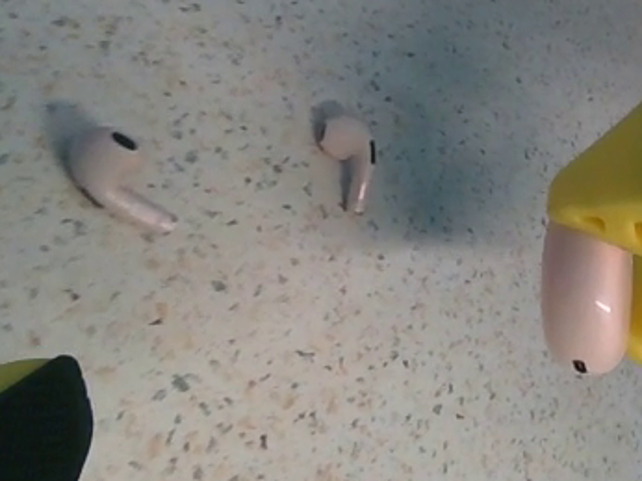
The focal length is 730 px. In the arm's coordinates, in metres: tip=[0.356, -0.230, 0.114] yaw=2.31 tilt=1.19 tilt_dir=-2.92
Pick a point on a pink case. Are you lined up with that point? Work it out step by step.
Pink case: at (587, 296)
Going straight down, the gripper lands at: (63, 434)
Gap right in the picture ~ 0.082 m
Gap up in the picture ~ 0.034 m
Picture right, in the arm's axes = (cos(yaw), sin(yaw)) = (cos(2.31), sin(2.31)) = (-0.674, 0.739)
Picture up, in the arm's axes = (-sin(yaw), cos(yaw)) = (-0.739, -0.674)
Move = gap right * picture right + gap up * picture up = 0.082 * (-0.674, 0.739) + 0.034 * (-0.739, -0.674) = (-0.080, 0.038) m
Target = tip + move = (0.356, -0.230) + (-0.080, 0.038) = (0.276, -0.192) m
Distance to move = sqrt((-0.080)**2 + 0.038**2) = 0.089 m
Lined up (within 0.02 m)? 0.089 >= 0.02, so no
